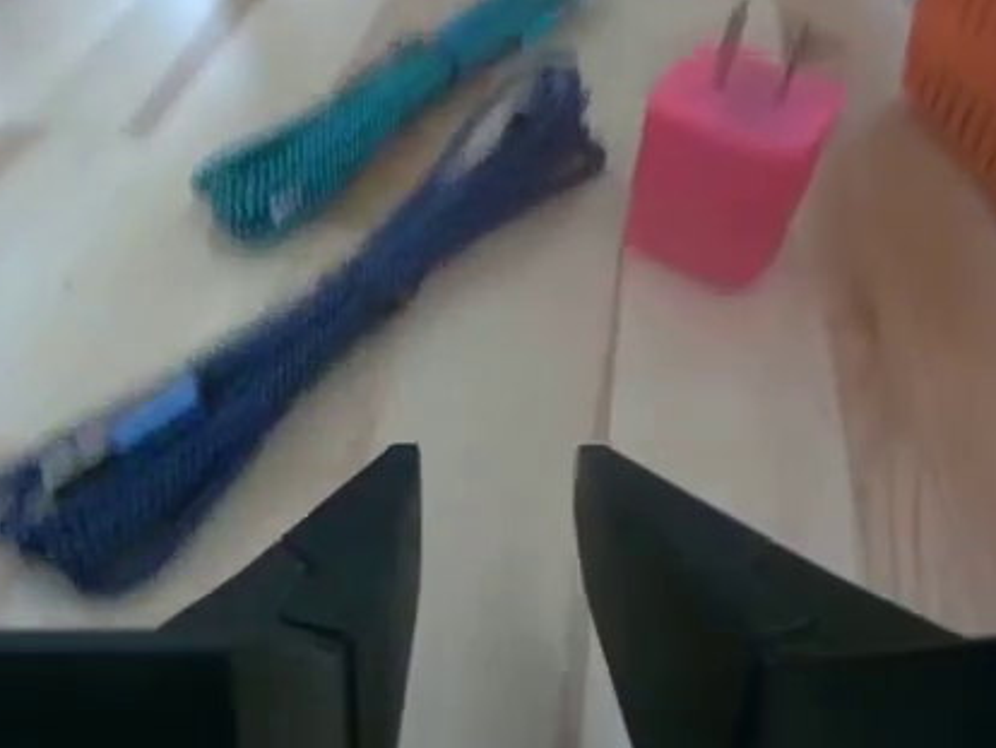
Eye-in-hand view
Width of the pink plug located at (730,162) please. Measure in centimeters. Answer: The pink plug located at (730,162): about 3.6 centimeters.
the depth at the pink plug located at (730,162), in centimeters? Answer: Around 15.8 centimeters.
